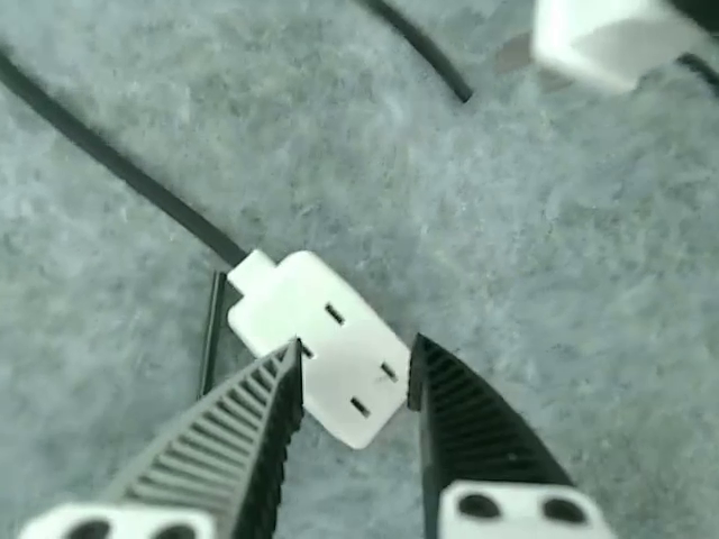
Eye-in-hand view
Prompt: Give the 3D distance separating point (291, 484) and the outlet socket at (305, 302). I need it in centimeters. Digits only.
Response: 5.3

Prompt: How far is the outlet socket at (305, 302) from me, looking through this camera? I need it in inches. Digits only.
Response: 5.2

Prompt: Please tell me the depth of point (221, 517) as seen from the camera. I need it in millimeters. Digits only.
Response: 73

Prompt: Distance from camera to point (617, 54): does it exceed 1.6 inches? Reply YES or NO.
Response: YES

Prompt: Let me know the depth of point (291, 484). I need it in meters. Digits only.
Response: 0.143

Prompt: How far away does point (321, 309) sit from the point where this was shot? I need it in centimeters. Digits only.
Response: 13.4

